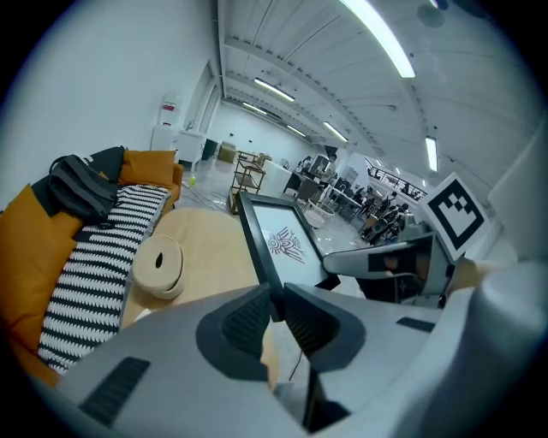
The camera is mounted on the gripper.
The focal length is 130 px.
Pick the farther one: the spot at pixel <334, 230> or the spot at pixel <220, 139>. I think the spot at pixel <220, 139>.
Work out how far the spot at pixel <232, 124> is from the camera's viewpoint. About 4.46 m from the camera.
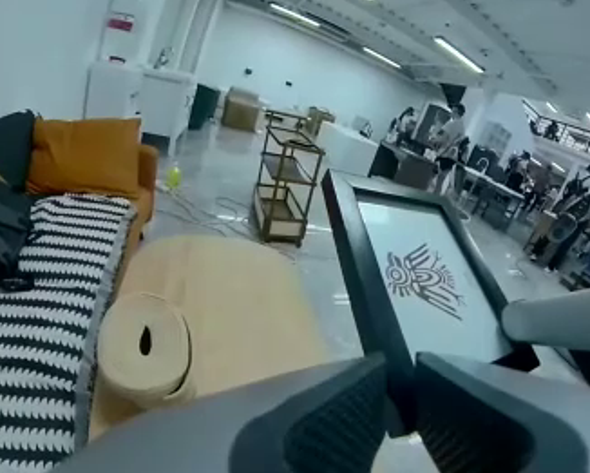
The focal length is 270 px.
Pick the farther one: the spot at pixel <214, 189> or the spot at pixel <476, 160>. I think the spot at pixel <476, 160>.
Work out how far the spot at pixel <326, 20> is from the camera's viewpoint. About 4.44 m from the camera.
